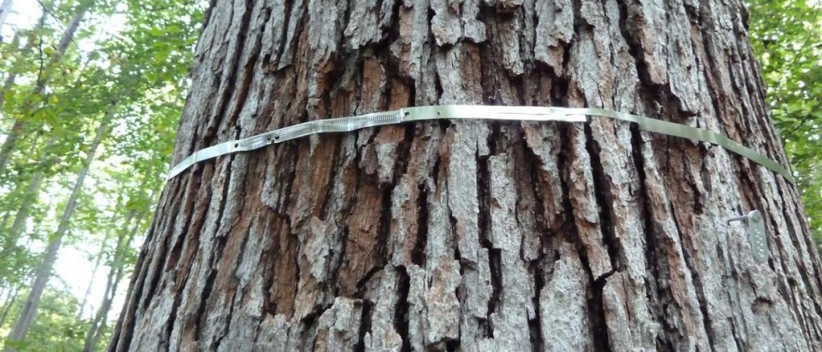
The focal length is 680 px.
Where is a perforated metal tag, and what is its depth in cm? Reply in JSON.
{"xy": [758, 236], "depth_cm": 78.3}
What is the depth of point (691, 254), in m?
0.74
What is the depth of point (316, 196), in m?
0.79
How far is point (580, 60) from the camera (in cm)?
81.6
